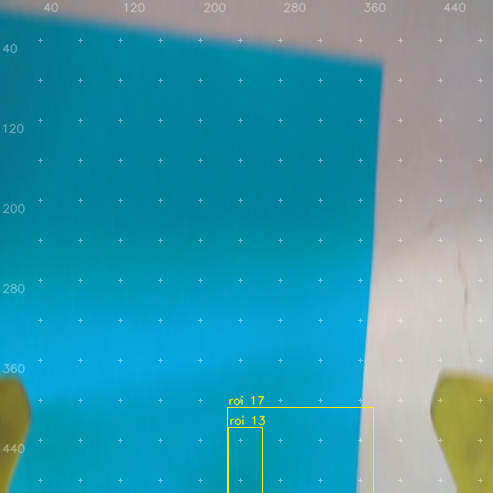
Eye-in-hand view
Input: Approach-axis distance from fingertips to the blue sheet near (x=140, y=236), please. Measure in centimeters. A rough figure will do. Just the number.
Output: 5
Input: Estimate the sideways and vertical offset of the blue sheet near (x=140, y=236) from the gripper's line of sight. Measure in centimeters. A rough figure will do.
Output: 3 to the left, then 2 up
